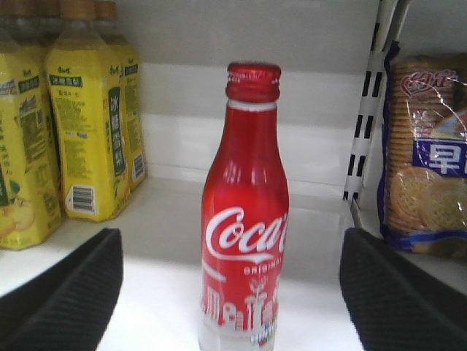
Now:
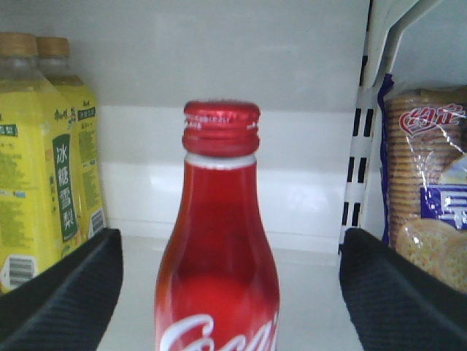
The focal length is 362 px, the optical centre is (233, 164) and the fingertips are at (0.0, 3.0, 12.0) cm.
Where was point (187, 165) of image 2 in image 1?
[228, 108]
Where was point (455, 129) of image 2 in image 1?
[448, 91]
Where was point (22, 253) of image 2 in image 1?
[83, 183]
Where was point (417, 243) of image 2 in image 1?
[408, 186]
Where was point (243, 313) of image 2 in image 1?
[263, 208]
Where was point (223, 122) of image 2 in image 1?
[255, 78]
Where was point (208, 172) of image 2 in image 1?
[243, 112]
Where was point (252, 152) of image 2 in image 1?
[274, 100]
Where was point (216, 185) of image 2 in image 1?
[248, 122]
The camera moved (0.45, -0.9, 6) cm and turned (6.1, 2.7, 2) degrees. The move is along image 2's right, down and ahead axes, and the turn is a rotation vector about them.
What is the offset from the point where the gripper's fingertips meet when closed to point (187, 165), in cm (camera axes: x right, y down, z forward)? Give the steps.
Same point in image 1: (228, 108)
Lens distortion: small
Without the rotation = (228, 108) rotated by (-6.1, -2.7, -2) degrees = (210, 147)
Disparity in x = 210 - 187 = 23 px
Pixels from centre = 210 - 233 = -23 px
Depth = (focal length * move right - pixels from centre * move ahead) / disparity = (362 * 0.45 - (-23) * 6) / 23 = (162.9 - (-138)) / 23 = 300.9 / 23 = 13.1 cm
Right of the camera = (x - centre x) * depth / focal length = (187 - 233) * 13.1 / 362 = -1.7 cm
Down from the camera = (y - centre y) * depth / focal length = (165 - 164) * 13.1 / 362 = 0.0 cm
Offset = (right, down, depth) - fingertips = (-1.7, 0.0, 13.1) - (0.0, 3.0, 12.0) = (-1.7, -3.0, 1.1) cm
Between the fingers? no
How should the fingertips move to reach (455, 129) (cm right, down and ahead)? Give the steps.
Same point in image 1: (448, 91)
Lens distortion: small
Without the rotation = (448, 91) rotated by (-6.1, -2.7, -2) degrees = (420, 125)
Disparity in x = 420 - 455 = -35 px
Pixels from centre = 420 - 233 = 187 px
Depth = (focal length * move right - pixels from centre * move ahead) / disparity = (362 * 0.45 - 187 * 6) / (-35) = (162.9 - 1122) / (-35) = -959.1 / (-35) = 27.4 cm
Right of the camera = (x - centre x) * depth / focal length = (455 - 233) * 27.4 / 362 = 16.8 cm
Down from the camera = (y - centre y) * depth / focal length = (129 - 164) * 27.4 / 362 = -2.6 cm
Offset = (right, down, depth) - fingertips = (16.8, -2.6, 27.4) - (0.0, 3.0, 12.0) = (16.8, -5.6, 15.4) cm
Between the fingers? no
